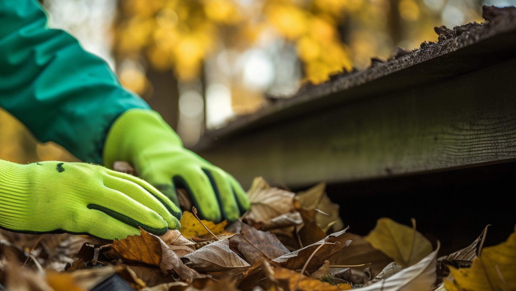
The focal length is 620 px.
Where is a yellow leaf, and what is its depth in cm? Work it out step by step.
Pixel: (399, 242)
Edges: (372, 230), (427, 254)
Apparent size = √((427 - 372)² + (254 - 230)²) = 60 px
True size ≈ 5.9 cm
Distance = focal length · true size / apparent size = 620 · 5.9 / 60 = 61.0 cm
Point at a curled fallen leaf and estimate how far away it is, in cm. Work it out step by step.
Pixel: (311, 251)
Edges: (275, 263), (349, 240)
Apparent size = √((349 - 275)² + (263 - 240)²) = 77 px
True size ≈ 6.6 cm
Distance = focal length · true size / apparent size = 620 · 6.6 / 77 = 53.1 cm
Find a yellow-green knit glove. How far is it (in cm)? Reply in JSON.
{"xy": [61, 199], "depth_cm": 58.5}
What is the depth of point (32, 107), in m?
0.904
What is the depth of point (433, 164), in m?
0.655
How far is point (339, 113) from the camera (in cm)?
83.5
